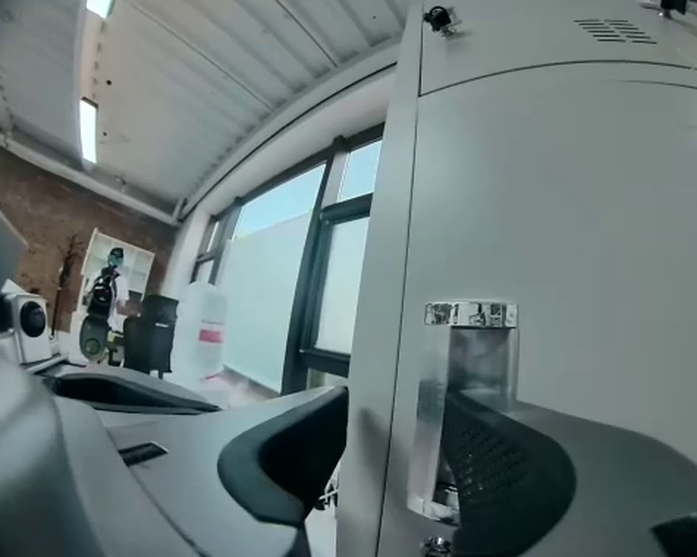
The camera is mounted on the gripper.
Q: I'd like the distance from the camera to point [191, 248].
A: Approx. 117.6 inches
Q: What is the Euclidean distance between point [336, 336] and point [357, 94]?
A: Approx. 56.9 inches
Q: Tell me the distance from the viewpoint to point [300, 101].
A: Approx. 54.2 inches
